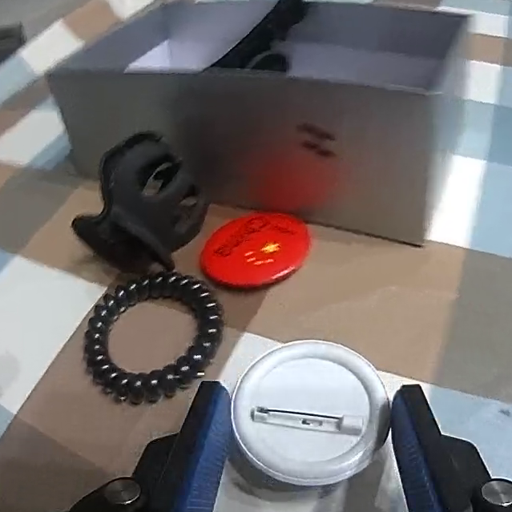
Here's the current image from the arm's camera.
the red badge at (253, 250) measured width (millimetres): 42
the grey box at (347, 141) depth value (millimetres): 165
